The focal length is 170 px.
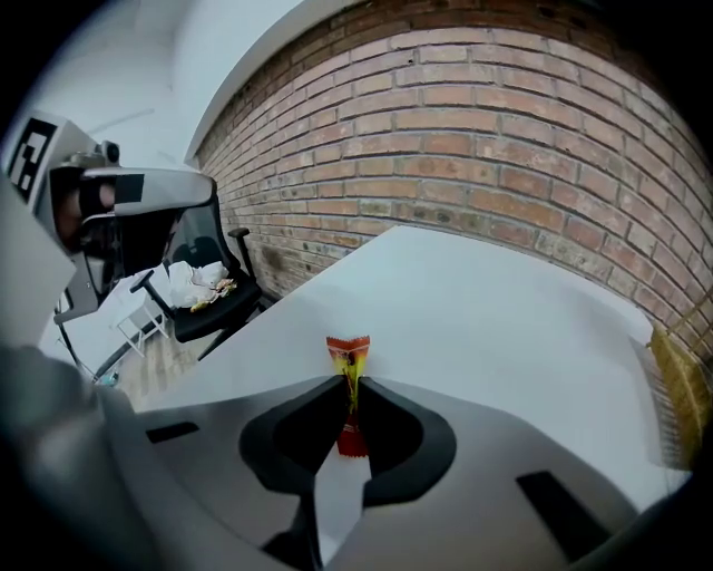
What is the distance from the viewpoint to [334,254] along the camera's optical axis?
0.673 meters

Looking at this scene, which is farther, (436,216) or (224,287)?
(224,287)

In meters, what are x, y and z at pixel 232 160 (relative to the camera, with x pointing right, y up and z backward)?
(-0.726, 0.806, -0.712)

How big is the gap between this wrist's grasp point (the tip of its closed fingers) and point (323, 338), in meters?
0.054

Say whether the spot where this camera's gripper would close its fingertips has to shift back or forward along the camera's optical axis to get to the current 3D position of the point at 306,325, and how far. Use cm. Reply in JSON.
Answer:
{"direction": "forward", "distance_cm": 6.2}

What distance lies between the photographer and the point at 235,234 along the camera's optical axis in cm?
68.5

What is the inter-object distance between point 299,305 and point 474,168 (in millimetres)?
447

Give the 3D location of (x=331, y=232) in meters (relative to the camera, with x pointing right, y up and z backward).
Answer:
(-0.088, 0.240, -0.616)

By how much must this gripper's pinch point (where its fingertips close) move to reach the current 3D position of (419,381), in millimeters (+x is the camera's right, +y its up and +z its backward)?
(56, -12, -9)

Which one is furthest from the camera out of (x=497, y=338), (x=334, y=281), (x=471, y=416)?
(x=334, y=281)

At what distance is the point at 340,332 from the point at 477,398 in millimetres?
128

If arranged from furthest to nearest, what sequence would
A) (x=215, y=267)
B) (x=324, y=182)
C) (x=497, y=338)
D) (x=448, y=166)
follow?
(x=215, y=267), (x=324, y=182), (x=448, y=166), (x=497, y=338)

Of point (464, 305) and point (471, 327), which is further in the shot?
point (464, 305)

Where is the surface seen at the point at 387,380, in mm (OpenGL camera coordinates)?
(24, -64, -118)

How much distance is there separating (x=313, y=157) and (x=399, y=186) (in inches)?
12.78

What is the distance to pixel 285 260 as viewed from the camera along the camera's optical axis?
36.02 inches

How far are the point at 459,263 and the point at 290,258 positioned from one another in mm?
825

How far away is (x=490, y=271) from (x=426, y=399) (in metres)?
0.246

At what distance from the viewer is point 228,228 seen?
1204mm

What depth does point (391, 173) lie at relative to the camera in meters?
0.385

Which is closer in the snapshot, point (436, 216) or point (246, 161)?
point (436, 216)

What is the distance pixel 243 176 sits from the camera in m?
0.735

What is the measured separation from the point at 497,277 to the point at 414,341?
205 millimetres

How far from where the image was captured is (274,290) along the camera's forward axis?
4.104ft

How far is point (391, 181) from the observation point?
0.397 metres

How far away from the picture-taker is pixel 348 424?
0.099m

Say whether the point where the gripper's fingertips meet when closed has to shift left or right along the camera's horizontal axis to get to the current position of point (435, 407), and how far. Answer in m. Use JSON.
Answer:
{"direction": "right", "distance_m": 0.068}
